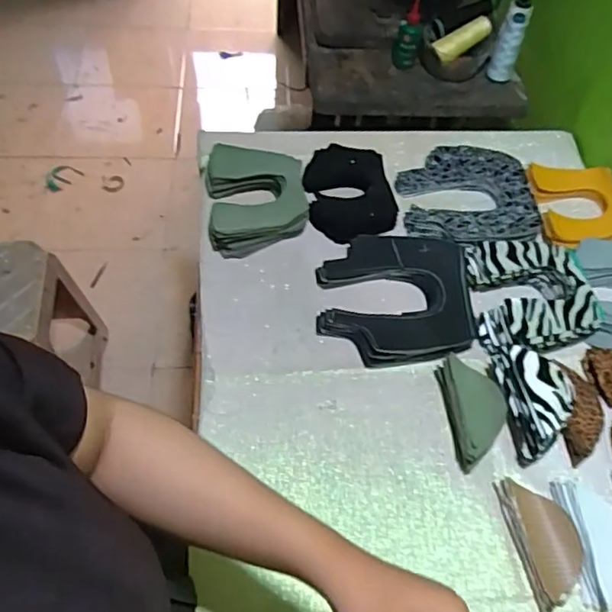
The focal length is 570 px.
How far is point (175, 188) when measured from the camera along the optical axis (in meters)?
1.85

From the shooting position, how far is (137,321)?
1570 mm

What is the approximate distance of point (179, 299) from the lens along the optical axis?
62.80 inches

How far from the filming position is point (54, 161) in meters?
1.82

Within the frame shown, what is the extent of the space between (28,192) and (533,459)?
164.2 centimetres

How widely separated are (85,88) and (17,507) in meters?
2.11

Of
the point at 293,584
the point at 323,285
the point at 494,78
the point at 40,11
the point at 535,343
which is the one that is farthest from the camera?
the point at 40,11

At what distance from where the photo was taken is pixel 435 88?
102.7 cm

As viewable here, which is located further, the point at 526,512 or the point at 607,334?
the point at 607,334

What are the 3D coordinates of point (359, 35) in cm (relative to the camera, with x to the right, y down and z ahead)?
(9.9, -50.5, 106.4)

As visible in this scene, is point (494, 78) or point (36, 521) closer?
point (36, 521)

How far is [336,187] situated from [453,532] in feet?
1.58

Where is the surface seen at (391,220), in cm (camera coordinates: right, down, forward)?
(12.1, -12.1, 80.3)

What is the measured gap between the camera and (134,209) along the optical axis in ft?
5.79

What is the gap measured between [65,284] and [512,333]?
0.94 metres

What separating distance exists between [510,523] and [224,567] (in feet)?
0.95

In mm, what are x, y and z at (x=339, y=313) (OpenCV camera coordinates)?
(41, 9, 702)

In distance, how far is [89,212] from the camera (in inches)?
67.68

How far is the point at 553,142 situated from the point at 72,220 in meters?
1.33

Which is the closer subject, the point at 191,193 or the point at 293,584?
the point at 293,584

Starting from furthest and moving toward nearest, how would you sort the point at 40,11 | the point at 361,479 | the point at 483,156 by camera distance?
the point at 40,11 > the point at 483,156 > the point at 361,479

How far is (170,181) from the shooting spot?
1.86 m

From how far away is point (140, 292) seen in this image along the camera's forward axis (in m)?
1.61
